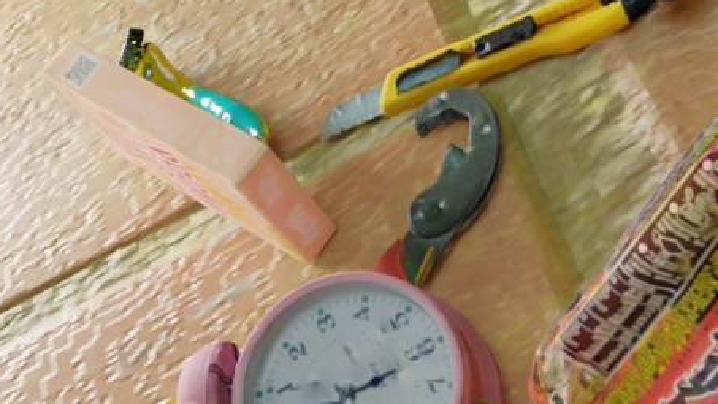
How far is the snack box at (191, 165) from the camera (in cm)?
74.4
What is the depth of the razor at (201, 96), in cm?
79.8
